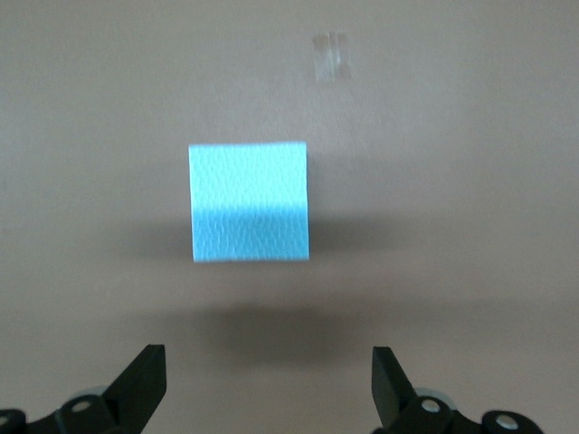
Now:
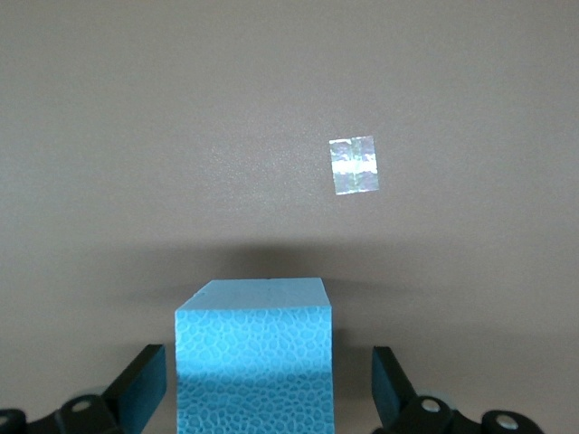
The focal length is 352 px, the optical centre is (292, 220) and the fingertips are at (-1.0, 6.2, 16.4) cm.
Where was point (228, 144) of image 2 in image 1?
[223, 37]
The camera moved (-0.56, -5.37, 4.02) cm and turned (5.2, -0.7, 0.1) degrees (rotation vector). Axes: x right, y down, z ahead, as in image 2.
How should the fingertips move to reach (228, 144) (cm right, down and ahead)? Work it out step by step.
In image 1: (223, 37)
Lens distortion: small
Without the rotation = (223, 37) rotated by (-5.2, 0.7, -0.1) degrees = (230, 76)
Shift in y = 76 - 144 = -68 px
Pixels from centre = 76 - 220 = -144 px
Depth = (focal length * move down - pixels from centre * move ahead) / shift = (352 * (-5.37) - (-144) * 4.02) / (-68) = (-1890.24 - (-578.88)) / (-68) = -1311.36 / (-68) = 19.3 cm
Right of the camera = (x - centre x) * depth / focal length = (228 - 292) * 19.3 / 352 = -3.5 cm
Down from the camera = (y - centre y) * depth / focal length = (144 - 220) * 19.3 / 352 = -4.2 cm
Offset = (right, down, depth) - fingertips = (-3.5, -4.2, 19.3) - (-1.0, 6.2, 16.4) = (-2.5, -10.4, 2.9) cm
Would the fingertips close on that exact spot? no
